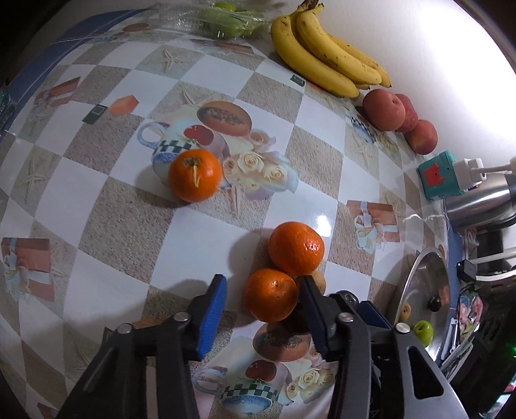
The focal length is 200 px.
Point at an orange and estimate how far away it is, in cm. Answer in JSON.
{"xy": [296, 248], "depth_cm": 12.4}
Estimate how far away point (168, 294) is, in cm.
12.0
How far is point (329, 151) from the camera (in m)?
0.20
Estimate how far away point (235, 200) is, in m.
0.15
